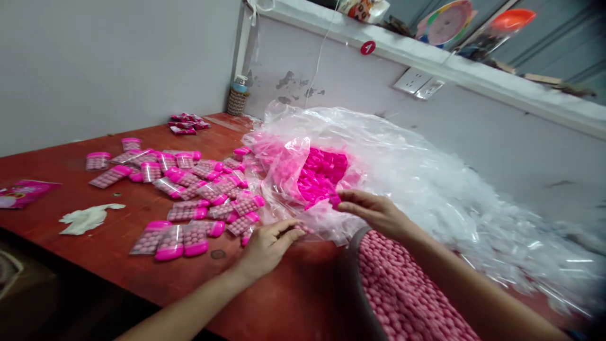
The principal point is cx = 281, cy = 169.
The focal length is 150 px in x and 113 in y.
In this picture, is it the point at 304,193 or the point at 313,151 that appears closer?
the point at 304,193

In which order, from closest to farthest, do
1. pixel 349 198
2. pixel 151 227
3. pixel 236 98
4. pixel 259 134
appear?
pixel 349 198, pixel 151 227, pixel 259 134, pixel 236 98

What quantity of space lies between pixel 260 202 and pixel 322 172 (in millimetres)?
315

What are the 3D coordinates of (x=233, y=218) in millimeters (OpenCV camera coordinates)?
(-111, 150, 339)

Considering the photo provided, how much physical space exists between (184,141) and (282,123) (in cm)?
37.3

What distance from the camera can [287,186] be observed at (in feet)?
1.382

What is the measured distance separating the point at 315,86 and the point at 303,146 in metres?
0.508

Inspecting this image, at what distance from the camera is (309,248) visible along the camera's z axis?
13.83 inches

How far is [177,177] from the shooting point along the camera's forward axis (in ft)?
1.172

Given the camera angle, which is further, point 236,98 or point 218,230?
point 236,98

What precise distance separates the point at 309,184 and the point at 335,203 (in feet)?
0.744

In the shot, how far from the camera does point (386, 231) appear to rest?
8.21 inches

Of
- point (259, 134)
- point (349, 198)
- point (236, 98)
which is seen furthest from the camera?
point (236, 98)

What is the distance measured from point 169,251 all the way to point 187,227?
0.054 meters

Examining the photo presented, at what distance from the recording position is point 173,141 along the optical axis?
520mm

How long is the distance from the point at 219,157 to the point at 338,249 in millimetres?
506

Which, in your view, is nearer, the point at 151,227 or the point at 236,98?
the point at 151,227

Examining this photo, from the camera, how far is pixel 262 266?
19.0 centimetres

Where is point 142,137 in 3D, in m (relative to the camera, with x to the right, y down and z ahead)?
(-0.465, -0.142, 0.490)

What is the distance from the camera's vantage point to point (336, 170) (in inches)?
21.52

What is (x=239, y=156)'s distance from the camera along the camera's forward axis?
1.677ft

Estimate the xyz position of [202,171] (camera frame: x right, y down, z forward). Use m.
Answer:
(-0.222, 0.006, 0.411)

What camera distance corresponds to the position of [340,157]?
584 mm
